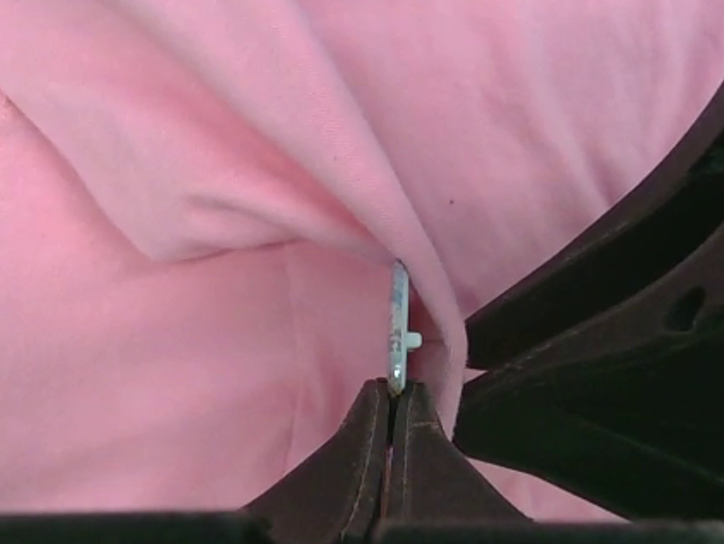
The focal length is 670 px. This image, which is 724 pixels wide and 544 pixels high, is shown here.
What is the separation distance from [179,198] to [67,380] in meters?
0.068

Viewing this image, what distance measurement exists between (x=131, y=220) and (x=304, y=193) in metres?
0.057

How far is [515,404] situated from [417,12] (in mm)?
153

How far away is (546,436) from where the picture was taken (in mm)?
149

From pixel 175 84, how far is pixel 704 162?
141 mm

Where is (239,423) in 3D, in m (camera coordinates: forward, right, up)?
(0.226, -0.041, -0.051)

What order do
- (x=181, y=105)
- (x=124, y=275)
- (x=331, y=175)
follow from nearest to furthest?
(x=331, y=175), (x=181, y=105), (x=124, y=275)

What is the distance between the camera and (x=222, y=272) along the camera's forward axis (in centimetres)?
22.5

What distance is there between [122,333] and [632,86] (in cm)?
20.8

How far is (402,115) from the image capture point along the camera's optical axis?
0.239 metres

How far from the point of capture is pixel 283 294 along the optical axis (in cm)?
23.0

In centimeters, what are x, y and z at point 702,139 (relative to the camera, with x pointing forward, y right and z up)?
(13.6, 7.1, 2.8)

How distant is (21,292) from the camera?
212 millimetres

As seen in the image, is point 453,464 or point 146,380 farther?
point 146,380

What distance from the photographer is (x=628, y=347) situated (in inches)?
4.66

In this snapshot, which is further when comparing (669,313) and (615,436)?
(615,436)

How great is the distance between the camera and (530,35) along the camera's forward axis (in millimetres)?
250

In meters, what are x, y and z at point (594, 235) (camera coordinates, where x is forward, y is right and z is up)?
(0.156, 0.055, 0.009)

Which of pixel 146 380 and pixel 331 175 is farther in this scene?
pixel 146 380

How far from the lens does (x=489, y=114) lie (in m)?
0.246

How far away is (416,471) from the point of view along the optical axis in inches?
3.61

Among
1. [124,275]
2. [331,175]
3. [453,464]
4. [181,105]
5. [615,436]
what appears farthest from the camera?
[124,275]

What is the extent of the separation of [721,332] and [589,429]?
0.046 metres
